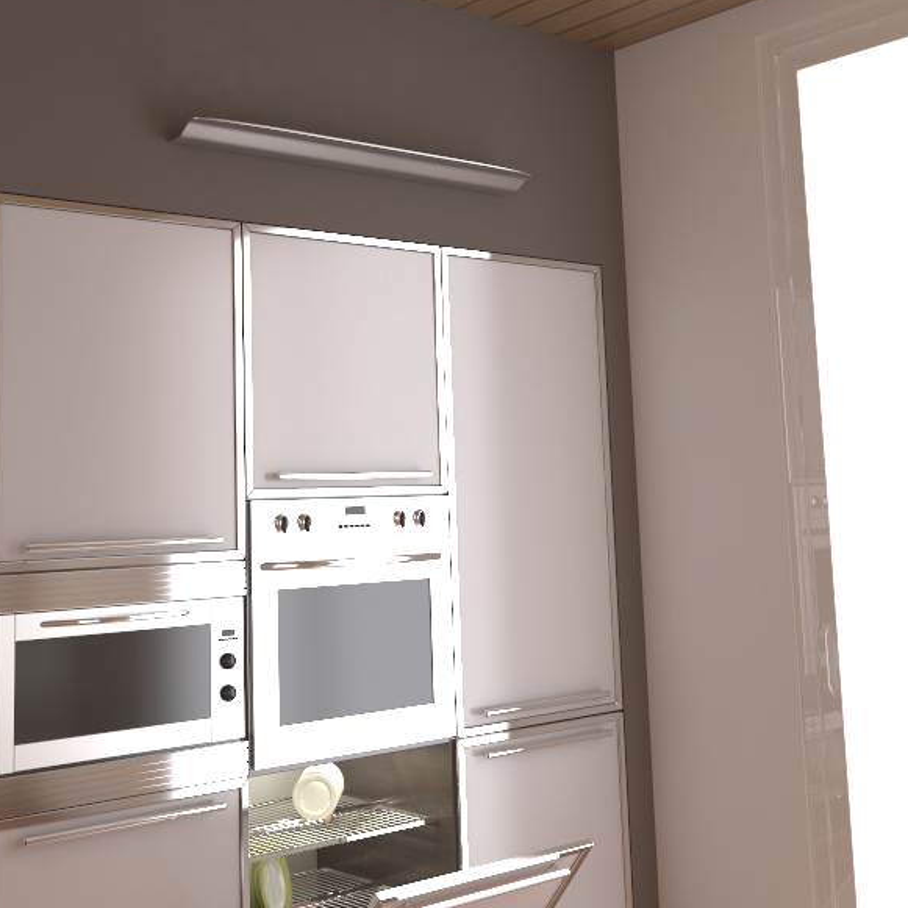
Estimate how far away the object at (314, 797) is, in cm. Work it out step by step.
Edges: (316, 767), (316, 821)
Real span ≈ 13.5 cm
Span in the image = 821 − 767 = 54 px
Focal length ≈ 1390 px
Depth = focal length × real span ÷ span in the image = 1390 × 13.5 ÷ 54 = 347.5 cm
